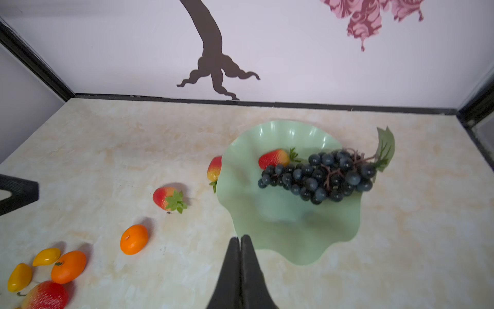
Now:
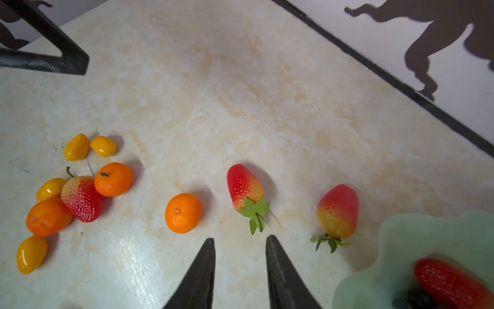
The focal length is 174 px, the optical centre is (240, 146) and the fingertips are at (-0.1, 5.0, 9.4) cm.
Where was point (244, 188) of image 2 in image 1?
[163, 195]
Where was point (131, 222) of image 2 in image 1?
[98, 283]
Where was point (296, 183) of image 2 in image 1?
[195, 175]
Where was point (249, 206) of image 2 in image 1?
[170, 200]
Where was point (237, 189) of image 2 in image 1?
[160, 198]
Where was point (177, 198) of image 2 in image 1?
[125, 233]
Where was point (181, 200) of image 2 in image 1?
[127, 231]
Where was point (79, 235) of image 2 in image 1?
out of view
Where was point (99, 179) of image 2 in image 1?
[55, 271]
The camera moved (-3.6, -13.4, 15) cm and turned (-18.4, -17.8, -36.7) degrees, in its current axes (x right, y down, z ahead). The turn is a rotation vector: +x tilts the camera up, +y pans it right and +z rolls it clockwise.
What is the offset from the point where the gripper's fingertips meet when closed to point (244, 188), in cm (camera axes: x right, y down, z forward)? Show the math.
Same point in image 1: (163, 195)
Lens distortion: small
Corrected for the turn = (163, 195) rotated by (18.4, 17.8, 36.7) degrees = (223, 105)
Shift in y = 105 - 188 = -83 px
Pixels from centre = 105 - 146 = -41 px
Depth = (focal length · move down - pixels from centre · move ahead) / shift = (174 · (-13.4) - (-41) · 15) / (-83) = (-2331.6 - (-615)) / (-83) = -1716.6 / (-83) = 20.7 cm
Right of the camera ≈ 0.5 cm
Down from the camera ≈ 4.7 cm
From the fingertips = (right, down, depth) - fingertips = (0.5, 4.7, 20.7) - (-0.1, 5.0, 9.4) = (0.6, -0.3, 11.3) cm
Between the fingers? no
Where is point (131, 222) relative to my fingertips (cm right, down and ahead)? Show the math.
Same point in image 1: (98, 283)
Lens distortion: small
Corrected for the turn = (98, 283) rotated by (18.4, 17.8, 36.7) degrees = (155, 132)
Shift in y = 132 - 222 = -90 px
Pixels from centre = 132 - 146 = -14 px
Depth = (focal length · move down - pixels from centre · move ahead) / shift = (174 · (-13.4) - (-14) · 15) / (-90) = (-2331.6 - (-210)) / (-90) = -2121.6 / (-90) = 23.6 cm
Right of the camera ≈ -14.8 cm
Down from the camera ≈ 9.7 cm
From the fingertips = (right, down, depth) - fingertips = (-14.8, 9.7, 23.6) - (-0.1, 5.0, 9.4) = (-14.7, 4.7, 14.2) cm
Between the fingers? no
